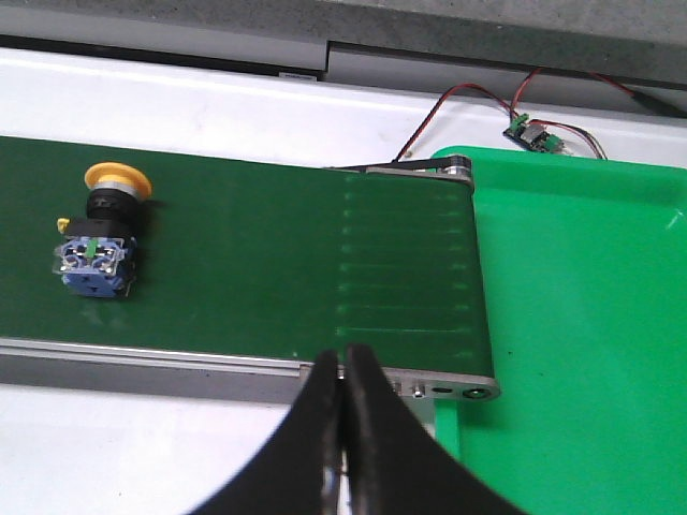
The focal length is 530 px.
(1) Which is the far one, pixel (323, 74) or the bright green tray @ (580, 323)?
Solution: Pixel (323, 74)
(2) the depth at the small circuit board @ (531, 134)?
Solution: 50.2 centimetres
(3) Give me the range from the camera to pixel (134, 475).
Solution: 31.2 centimetres
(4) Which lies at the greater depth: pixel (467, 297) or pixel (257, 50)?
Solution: Pixel (257, 50)
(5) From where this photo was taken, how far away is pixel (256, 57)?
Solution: 52.4 centimetres
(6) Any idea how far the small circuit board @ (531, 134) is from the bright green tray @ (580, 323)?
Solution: 19.4 centimetres
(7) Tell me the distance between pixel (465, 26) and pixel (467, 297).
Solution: 26.3 centimetres
